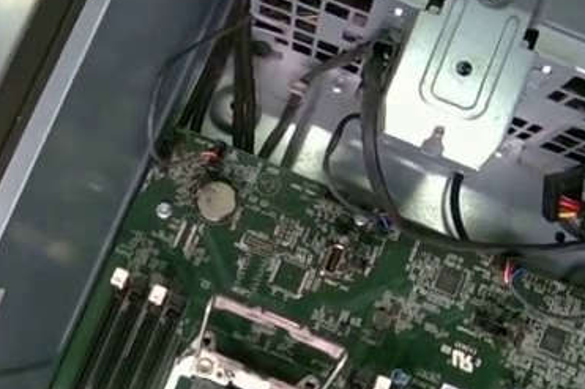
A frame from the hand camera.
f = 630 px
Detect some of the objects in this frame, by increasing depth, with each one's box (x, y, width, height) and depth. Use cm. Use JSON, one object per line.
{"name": "black cable", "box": [147, 16, 104, 153], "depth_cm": 28.7}
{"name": "black cable", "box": [448, 172, 22, 69], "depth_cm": 32.0}
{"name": "black cable", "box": [257, 39, 117, 120], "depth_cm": 34.1}

